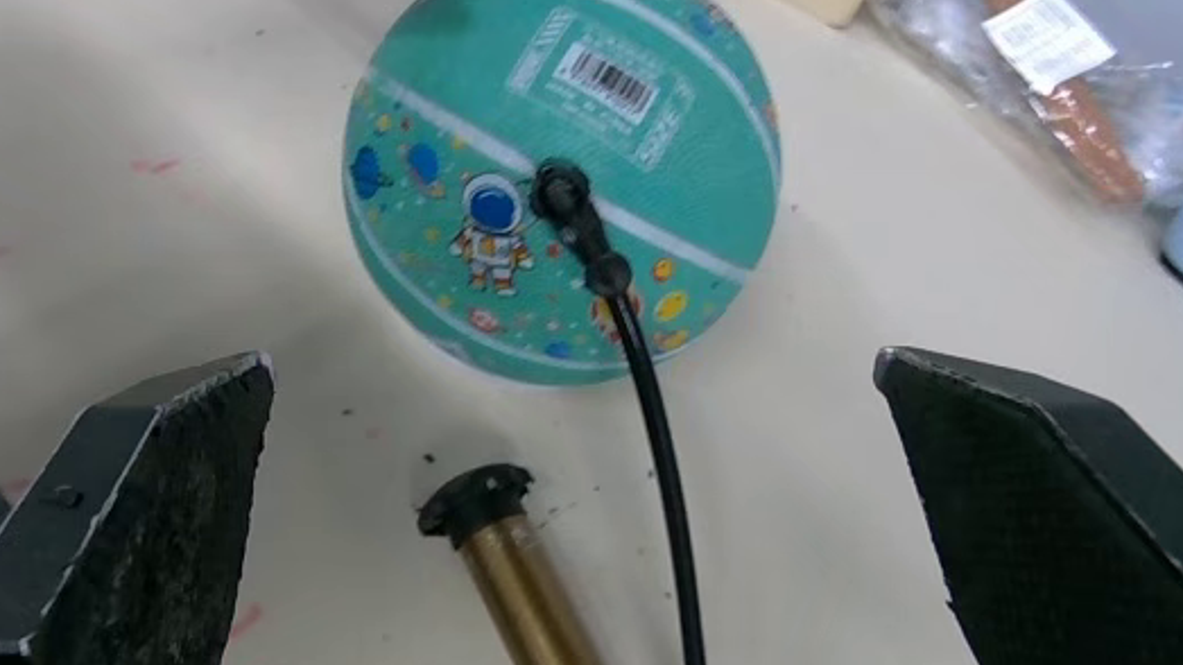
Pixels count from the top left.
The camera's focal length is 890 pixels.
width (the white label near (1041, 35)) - 51mm.
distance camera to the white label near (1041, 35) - 545mm.
